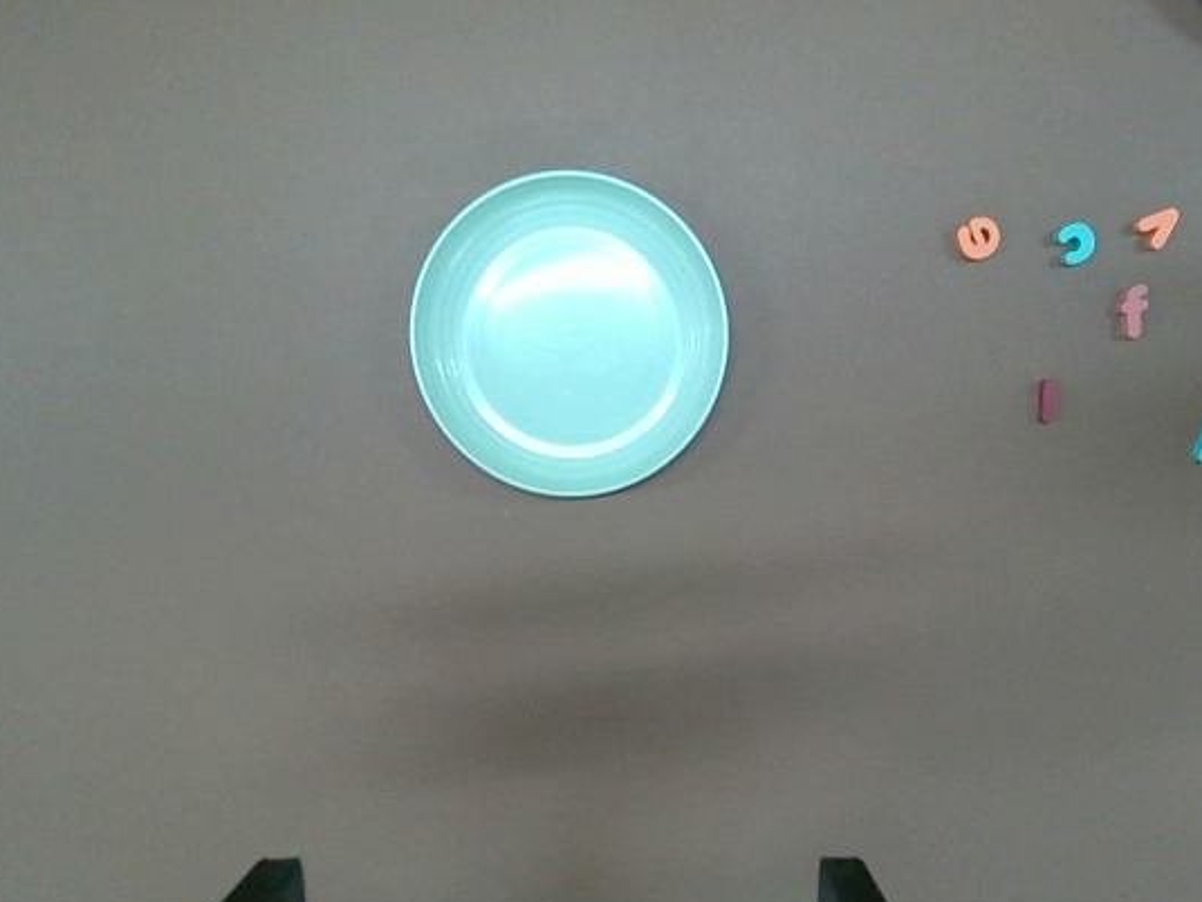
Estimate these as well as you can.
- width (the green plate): 19.8 cm
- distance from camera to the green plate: 55.5 cm
